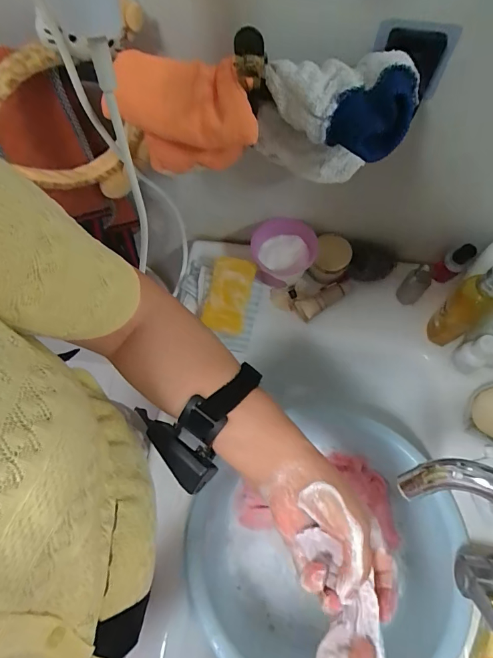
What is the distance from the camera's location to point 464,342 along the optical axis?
52.6 centimetres

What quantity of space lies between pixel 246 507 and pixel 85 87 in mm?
508

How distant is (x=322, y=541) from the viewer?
0.320 metres

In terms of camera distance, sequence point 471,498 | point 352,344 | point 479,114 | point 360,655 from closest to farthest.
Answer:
point 360,655
point 479,114
point 471,498
point 352,344

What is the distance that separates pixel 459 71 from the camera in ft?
1.122

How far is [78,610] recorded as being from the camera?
0.884 feet

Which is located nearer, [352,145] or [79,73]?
[352,145]

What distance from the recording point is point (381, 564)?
1.077 ft

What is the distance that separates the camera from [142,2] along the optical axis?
1.071ft

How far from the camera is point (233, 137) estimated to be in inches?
12.77

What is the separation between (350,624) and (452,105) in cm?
45.3

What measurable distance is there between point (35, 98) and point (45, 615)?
0.409 metres

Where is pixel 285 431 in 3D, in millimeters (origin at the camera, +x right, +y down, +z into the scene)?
(32, 85, 331)

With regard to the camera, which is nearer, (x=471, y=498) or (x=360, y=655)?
(x=360, y=655)

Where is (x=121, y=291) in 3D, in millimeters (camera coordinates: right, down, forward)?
(-92, -27, 296)

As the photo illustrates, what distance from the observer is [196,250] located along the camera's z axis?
0.626 meters

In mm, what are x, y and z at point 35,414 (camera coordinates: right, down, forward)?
(-117, 47, 223)

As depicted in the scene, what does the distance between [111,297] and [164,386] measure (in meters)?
0.089

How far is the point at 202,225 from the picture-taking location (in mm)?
602

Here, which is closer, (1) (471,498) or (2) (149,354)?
(2) (149,354)

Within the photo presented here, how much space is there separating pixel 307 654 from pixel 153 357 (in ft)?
1.435

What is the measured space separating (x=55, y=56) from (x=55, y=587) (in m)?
0.387

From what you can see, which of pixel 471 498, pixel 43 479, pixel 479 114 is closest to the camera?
pixel 43 479
